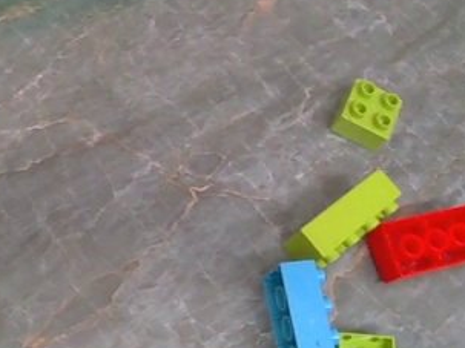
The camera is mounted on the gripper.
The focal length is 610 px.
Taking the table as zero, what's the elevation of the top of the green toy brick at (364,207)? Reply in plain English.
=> The top of the green toy brick at (364,207) is 3.1 centimetres above the table.
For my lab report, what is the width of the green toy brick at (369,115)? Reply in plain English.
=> A gripper closing on the green toy brick at (369,115) needs an opening of about 3.3 centimetres.
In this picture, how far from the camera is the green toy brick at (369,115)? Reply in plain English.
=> From the look of it, the green toy brick at (369,115) is 36.7 centimetres from the camera.
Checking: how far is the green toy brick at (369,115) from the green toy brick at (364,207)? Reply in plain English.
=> From the green toy brick at (369,115) to the green toy brick at (364,207) it is 6.8 centimetres.
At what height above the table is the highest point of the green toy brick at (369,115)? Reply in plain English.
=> The top of the green toy brick at (369,115) is 2.3 centimetres above the table.
